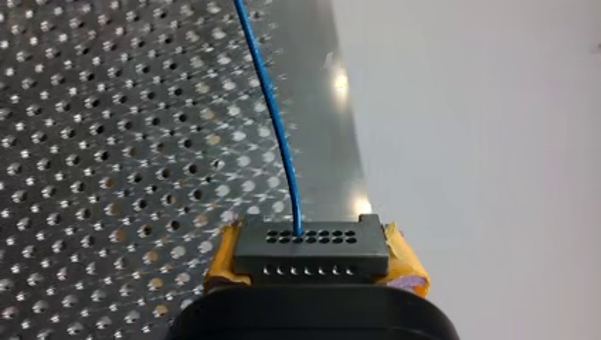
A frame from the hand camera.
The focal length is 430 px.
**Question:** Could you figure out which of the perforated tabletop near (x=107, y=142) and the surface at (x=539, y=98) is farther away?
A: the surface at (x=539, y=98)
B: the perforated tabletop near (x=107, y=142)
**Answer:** A: the surface at (x=539, y=98)

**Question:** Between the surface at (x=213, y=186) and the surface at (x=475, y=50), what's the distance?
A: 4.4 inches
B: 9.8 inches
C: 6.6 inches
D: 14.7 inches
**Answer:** B: 9.8 inches

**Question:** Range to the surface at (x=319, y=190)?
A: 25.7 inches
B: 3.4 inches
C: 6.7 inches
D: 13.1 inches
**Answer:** D: 13.1 inches

